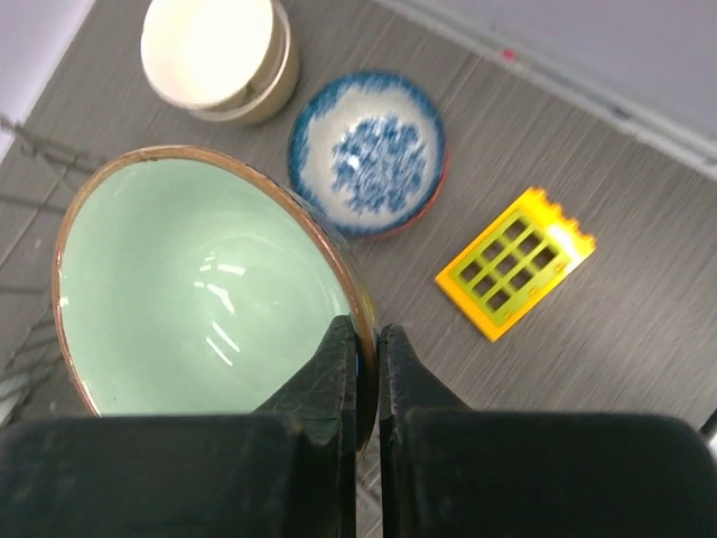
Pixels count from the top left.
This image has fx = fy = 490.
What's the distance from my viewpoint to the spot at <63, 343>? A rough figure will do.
around 17 centimeters

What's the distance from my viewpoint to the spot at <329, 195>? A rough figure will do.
around 38 centimeters

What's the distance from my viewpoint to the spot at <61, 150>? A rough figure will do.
around 54 centimeters

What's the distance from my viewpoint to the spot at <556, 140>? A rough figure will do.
around 37 centimeters

